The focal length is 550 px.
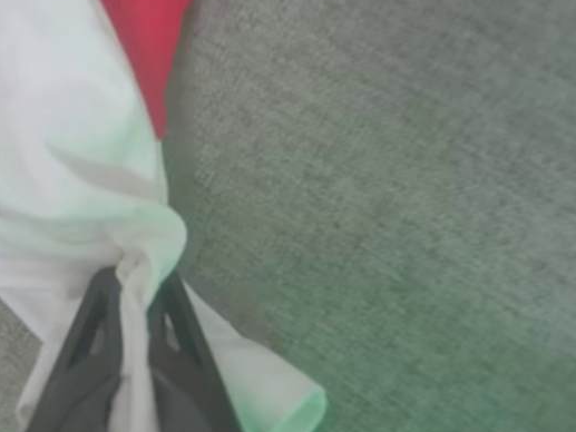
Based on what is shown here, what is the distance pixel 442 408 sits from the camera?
0.389ft

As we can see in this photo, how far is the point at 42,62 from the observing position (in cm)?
9.7

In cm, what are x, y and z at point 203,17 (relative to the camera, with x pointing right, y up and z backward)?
(-1.7, 4.2, -11.4)

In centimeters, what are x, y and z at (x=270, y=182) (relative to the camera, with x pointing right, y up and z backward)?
(-0.4, 0.7, -11.5)

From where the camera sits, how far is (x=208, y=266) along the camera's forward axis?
0.115 meters

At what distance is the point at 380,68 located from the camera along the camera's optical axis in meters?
0.117

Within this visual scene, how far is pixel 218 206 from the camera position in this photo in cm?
11.5

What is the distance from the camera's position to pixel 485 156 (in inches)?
4.67

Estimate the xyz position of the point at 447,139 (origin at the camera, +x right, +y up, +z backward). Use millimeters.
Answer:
(29, 15, -118)

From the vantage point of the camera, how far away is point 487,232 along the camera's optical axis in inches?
4.68

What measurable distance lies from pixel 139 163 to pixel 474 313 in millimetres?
69

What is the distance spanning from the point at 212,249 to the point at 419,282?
0.131ft

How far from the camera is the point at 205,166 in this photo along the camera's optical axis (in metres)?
0.114

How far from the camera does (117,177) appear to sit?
0.102m

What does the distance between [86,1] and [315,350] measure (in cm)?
8.2

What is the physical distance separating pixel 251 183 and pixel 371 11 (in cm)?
4.2

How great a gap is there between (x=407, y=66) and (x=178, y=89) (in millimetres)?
45

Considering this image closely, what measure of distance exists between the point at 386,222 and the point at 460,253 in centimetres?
1.5

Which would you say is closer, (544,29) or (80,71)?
(80,71)
